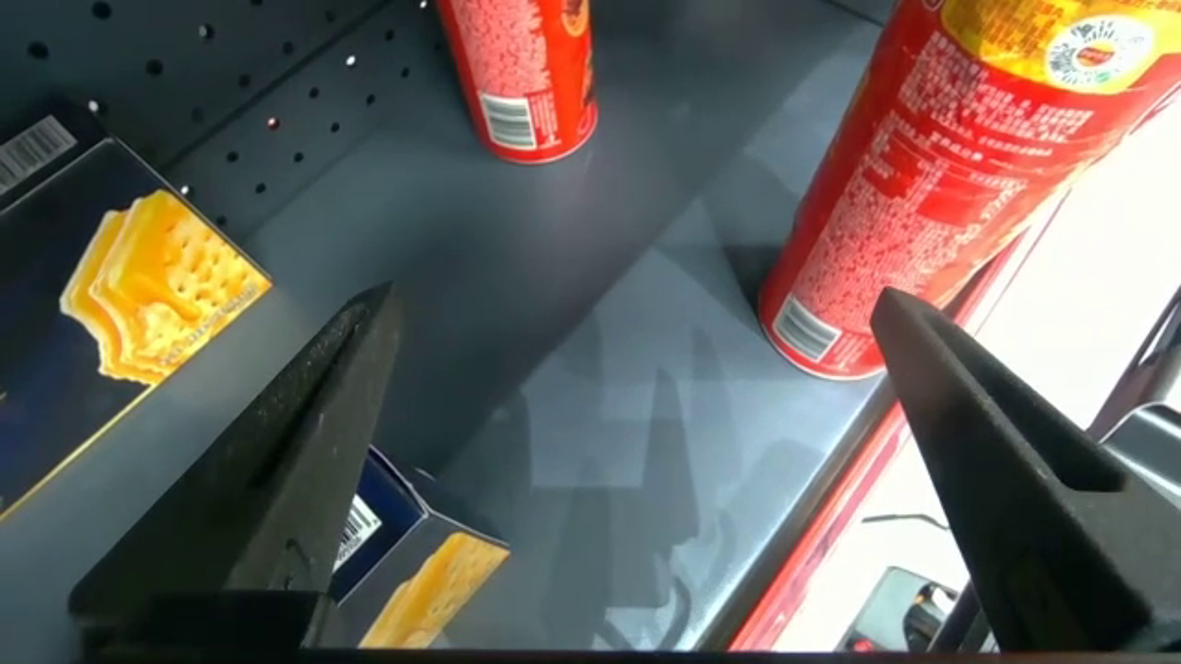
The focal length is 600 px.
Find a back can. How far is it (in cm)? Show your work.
Position in the image: (526, 74)
Edges: (460, 84), (592, 75)
Size in pixels = √((592 - 460)² + (84 - 75)²) = 132 px
Physical size ≈ 6.3 cm
Distance = focal length × physical size / size in pixels = 600 × 6.3 / 132 = 28.6 cm
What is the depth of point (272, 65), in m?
0.270
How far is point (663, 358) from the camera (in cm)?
27.0
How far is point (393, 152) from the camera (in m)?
0.322
